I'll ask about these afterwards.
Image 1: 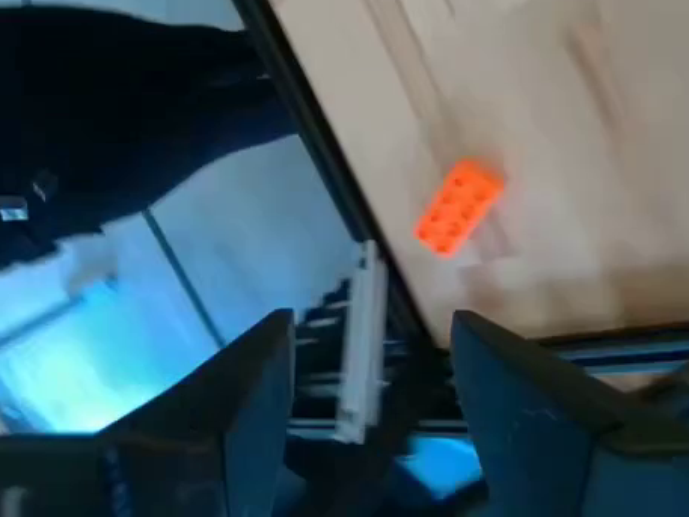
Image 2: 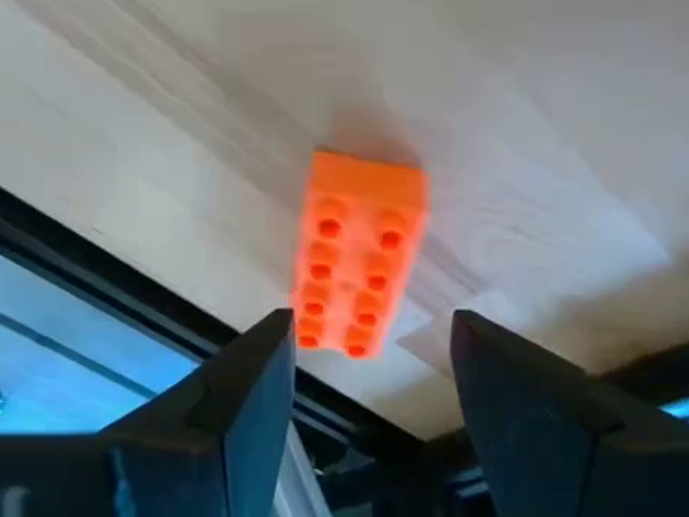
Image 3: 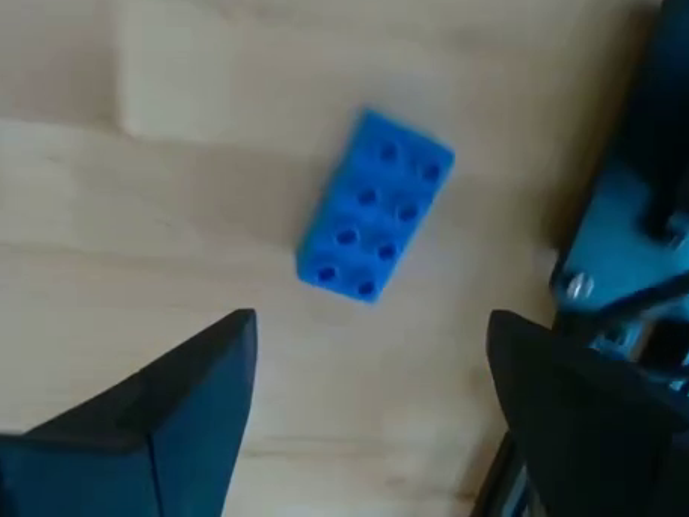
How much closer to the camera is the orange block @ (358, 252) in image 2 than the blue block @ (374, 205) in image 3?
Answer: 3.7 centimetres.
